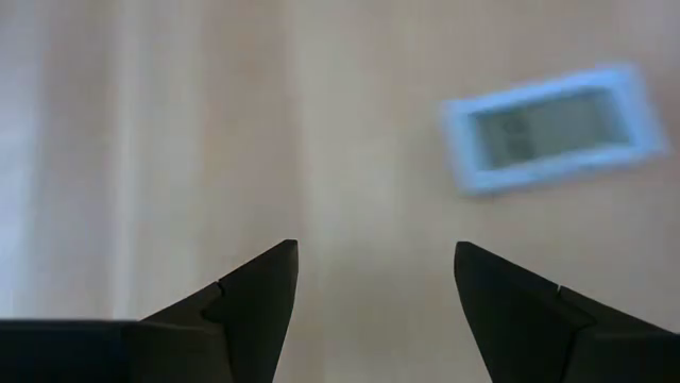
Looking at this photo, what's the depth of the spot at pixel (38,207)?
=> 0.173 meters
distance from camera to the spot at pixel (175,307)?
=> 0.063 meters
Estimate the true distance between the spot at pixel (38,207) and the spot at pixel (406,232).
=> 0.184 meters
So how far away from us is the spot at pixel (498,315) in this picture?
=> 0.080 meters
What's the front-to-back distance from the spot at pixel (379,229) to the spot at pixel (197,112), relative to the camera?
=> 0.030 meters
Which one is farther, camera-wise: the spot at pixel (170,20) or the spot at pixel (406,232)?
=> the spot at pixel (170,20)
